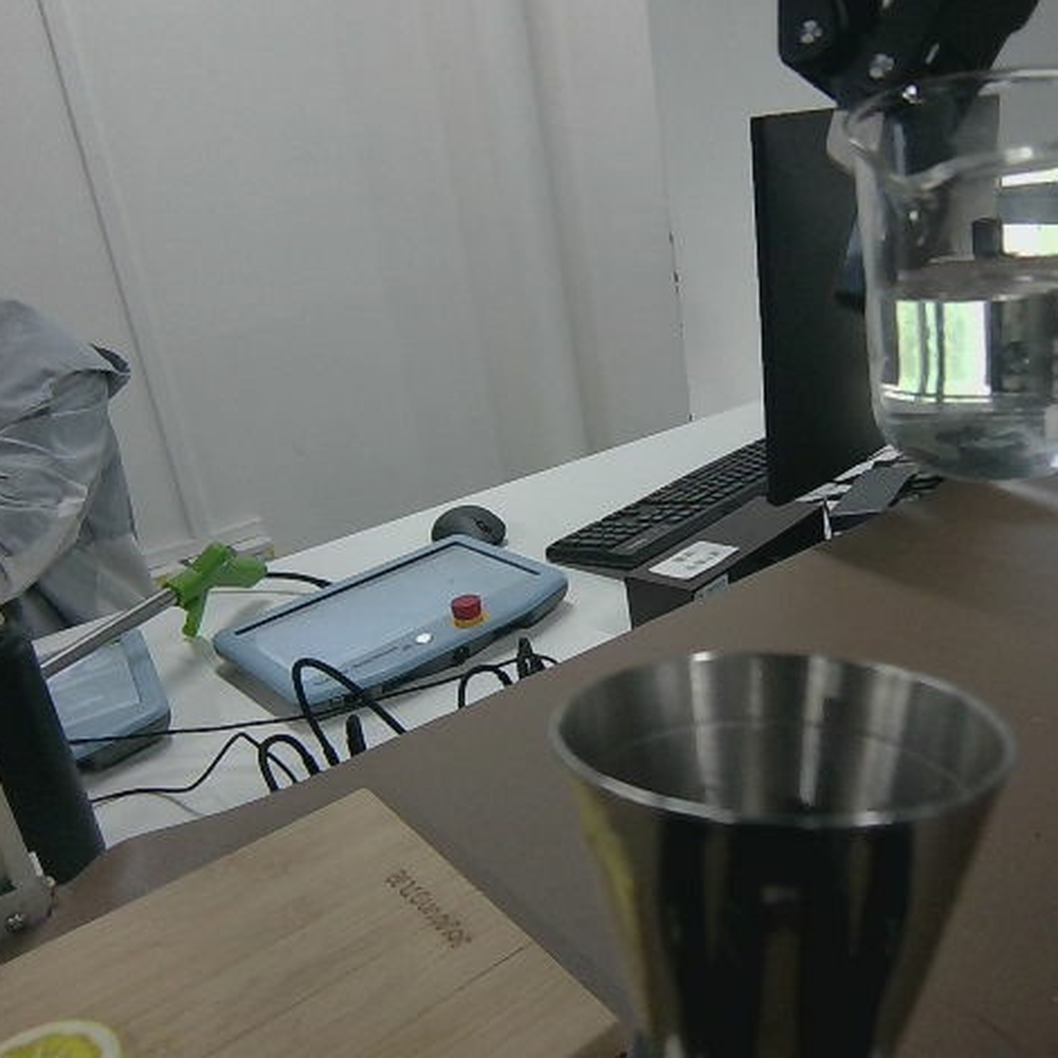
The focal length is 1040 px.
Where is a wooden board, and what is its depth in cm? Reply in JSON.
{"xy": [333, 935], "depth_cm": 47.7}
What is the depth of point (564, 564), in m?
1.175
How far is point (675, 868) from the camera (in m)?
0.090
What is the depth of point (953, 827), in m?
0.093
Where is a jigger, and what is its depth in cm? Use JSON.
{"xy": [742, 778], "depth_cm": 12.6}
